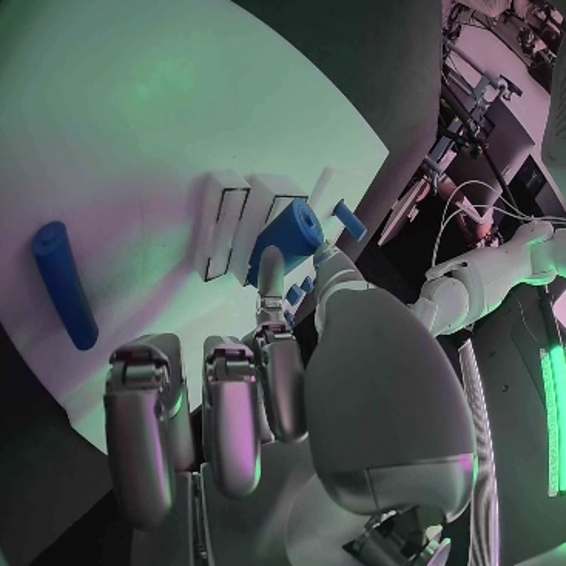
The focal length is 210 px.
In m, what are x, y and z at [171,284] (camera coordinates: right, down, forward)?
(-0.074, -0.001, 0.129)

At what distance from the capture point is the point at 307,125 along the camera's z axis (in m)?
0.132

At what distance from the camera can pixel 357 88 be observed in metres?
0.140

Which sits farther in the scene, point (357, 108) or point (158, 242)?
point (357, 108)

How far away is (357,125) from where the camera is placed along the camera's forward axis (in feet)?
0.570

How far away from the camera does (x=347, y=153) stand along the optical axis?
0.194 m

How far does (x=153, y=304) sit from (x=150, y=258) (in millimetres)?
32

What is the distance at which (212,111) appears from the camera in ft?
0.275

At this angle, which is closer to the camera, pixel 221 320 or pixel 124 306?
pixel 124 306

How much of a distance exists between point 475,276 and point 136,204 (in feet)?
1.557

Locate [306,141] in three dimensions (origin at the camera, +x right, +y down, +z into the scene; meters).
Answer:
(0.015, -0.084, 0.141)

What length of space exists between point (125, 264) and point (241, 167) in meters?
0.077

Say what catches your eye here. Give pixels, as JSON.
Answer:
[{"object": "blue peg", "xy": [62, 283]}]

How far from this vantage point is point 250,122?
102 mm

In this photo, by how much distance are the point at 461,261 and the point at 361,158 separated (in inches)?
10.79

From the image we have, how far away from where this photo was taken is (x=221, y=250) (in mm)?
131

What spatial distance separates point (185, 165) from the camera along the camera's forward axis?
9.1cm
